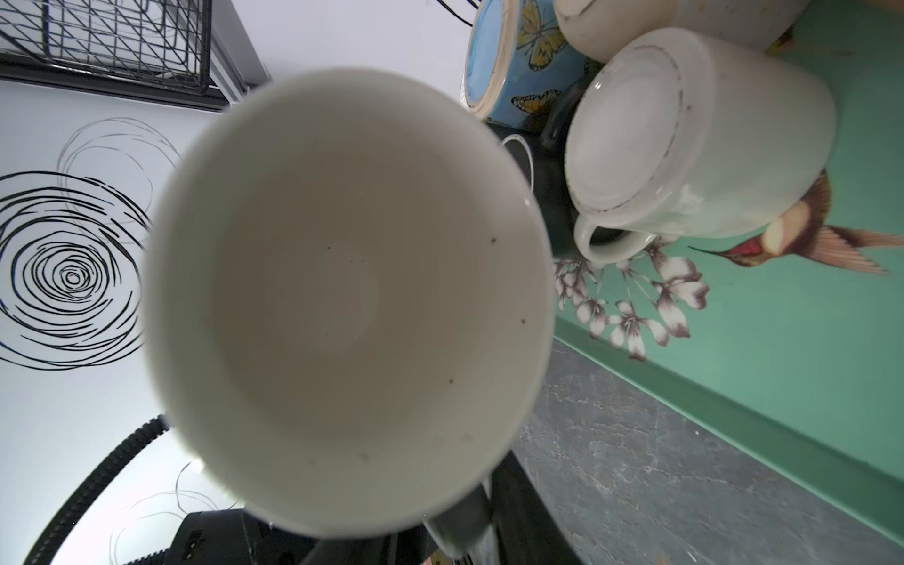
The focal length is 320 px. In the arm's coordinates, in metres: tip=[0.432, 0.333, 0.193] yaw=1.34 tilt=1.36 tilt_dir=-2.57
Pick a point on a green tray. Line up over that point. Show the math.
Green tray: at (783, 371)
Going straight down, the gripper lands at: (817, 438)
Error right in the picture ≈ -0.005 m
Error up in the picture ≈ 0.027 m
Picture right, in the arm's axes = (cos(yaw), sin(yaw)) = (cos(1.34), sin(1.34)) = (0.229, 0.973)
Picture up, in the arm's axes = (-sin(yaw), cos(yaw)) = (-0.973, 0.229)
Move = error right × picture right + error up × picture up = -0.005 × (0.229, 0.973) + 0.027 × (-0.973, 0.229) = (-0.027, 0.001) m
Target = tip + move = (0.432, 0.333) + (-0.027, 0.001) = (0.405, 0.334) m
Distance to move = √((-0.027)² + 0.001²) = 0.027 m
Lined up to begin with (within 0.02 m)? 0.027 ≥ 0.02, so no
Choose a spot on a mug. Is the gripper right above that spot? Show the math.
Mug: at (701, 134)
Going straight down, the gripper lands at: (817, 438)
Error right in the picture ≈ 0.032 m (measured in the arm's xy plane; from this camera angle, the point appears left of the landing spot)
Error up in the picture ≈ 0.106 m
Picture right, in the arm's axes = (cos(yaw), sin(yaw)) = (cos(1.34), sin(1.34)) = (0.229, 0.973)
Picture up, in the arm's axes = (-sin(yaw), cos(yaw)) = (-0.973, 0.229)
Move = error right × picture right + error up × picture up = 0.032 × (0.229, 0.973) + 0.106 × (-0.973, 0.229) = (-0.096, 0.055) m
Target = tip + move = (0.432, 0.333) + (-0.096, 0.055) = (0.336, 0.388) m
Distance to move = √((-0.096)² + 0.055²) = 0.111 m
Lined up (within 0.02 m)? 0.111 ≥ 0.02, so no
